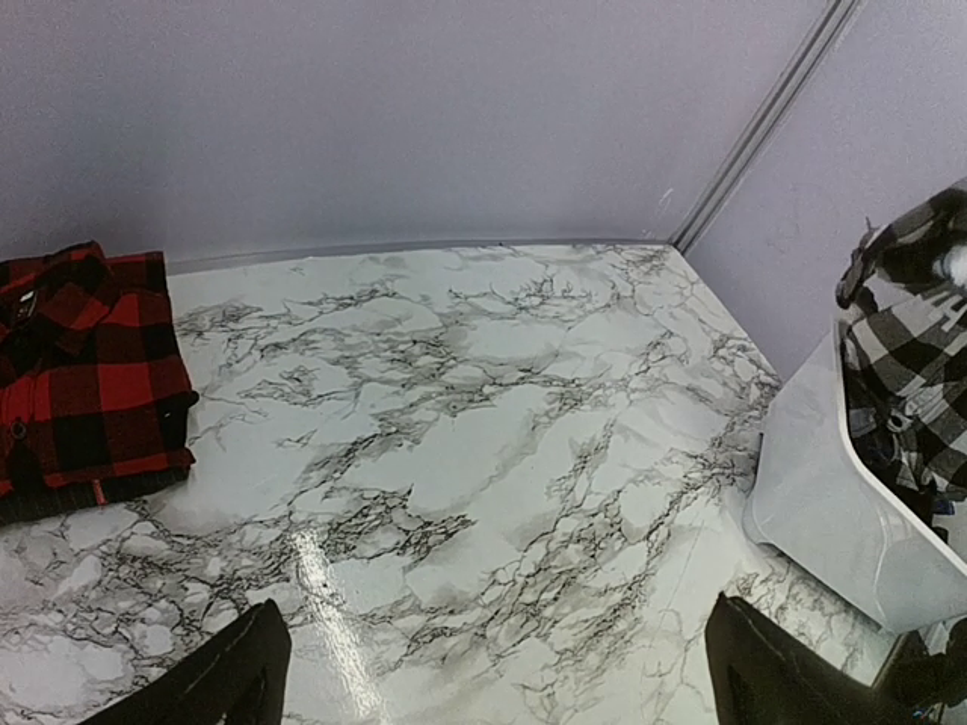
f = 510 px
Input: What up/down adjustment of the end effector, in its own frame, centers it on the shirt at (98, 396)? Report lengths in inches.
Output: For the arm to point straight at the shirt at (98, 396), its up/down shift in the gripper's own frame is 1.7 inches down.
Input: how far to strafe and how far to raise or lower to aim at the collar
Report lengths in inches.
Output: To center the collar on the tool axis, the gripper moves 12.5 inches left and 0.9 inches up.
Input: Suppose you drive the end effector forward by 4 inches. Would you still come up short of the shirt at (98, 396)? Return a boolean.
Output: True
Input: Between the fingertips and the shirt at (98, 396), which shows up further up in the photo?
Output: The shirt at (98, 396) is further up in the photo.
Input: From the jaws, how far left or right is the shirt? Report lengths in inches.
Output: The sideways correction needed to align the end effector with the shirt is 10.6 inches left.
